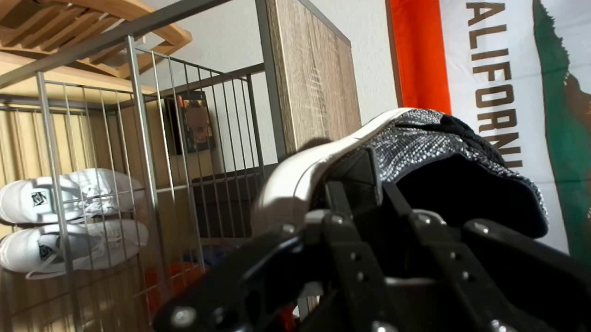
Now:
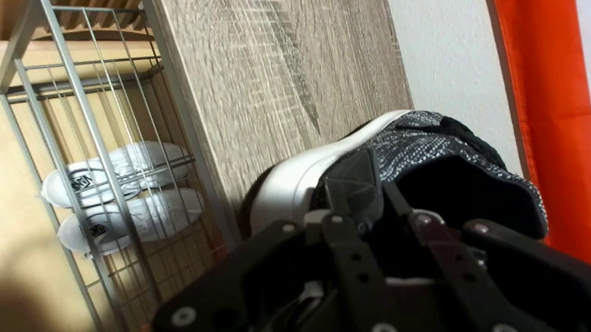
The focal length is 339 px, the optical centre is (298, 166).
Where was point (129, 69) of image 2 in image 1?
[96, 99]
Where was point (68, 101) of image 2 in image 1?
[34, 117]
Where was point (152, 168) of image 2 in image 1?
[110, 195]
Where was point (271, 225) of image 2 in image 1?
on the gripper
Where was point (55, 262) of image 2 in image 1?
out of view
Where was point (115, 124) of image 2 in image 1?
[73, 147]
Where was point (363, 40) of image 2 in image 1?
[347, 117]
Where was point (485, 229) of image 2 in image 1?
on the gripper
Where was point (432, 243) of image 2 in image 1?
on the gripper
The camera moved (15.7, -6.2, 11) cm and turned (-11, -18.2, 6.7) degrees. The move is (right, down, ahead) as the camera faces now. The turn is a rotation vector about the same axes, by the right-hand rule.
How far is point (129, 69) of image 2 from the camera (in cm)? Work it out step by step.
Match in image 1: (96, 99)
Lens distortion: small
With the camera's turn undone = (96, 99) rotated by (11, 18.2, -6.7) degrees = (207, 58)
Disparity in x = 207 - 129 = 78 px
Pixels from centre = 207 - 298 = -91 px
Depth = (focal length * move right - pixels from centre * move ahead) / disparity = (339 * 15.7 - (-91) * 11) / 78 = (5322.3 - (-1001)) / 78 = 6323.3 / 78 = 81.1 cm
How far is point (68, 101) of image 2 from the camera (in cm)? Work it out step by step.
Match in image 1: (34, 117)
Lens distortion: small
With the camera's turn undone = (34, 117) rotated by (11, 18.2, -6.7) degrees = (164, 84)
Disparity in x = 164 - 68 = 96 px
Pixels from centre = 164 - 298 = -134 px
Depth = (focal length * move right - pixels from centre * move ahead) / disparity = (339 * 15.7 - (-134) * 11) / 96 = (5322.3 - (-1474)) / 96 = 6796.3 / 96 = 70.8 cm
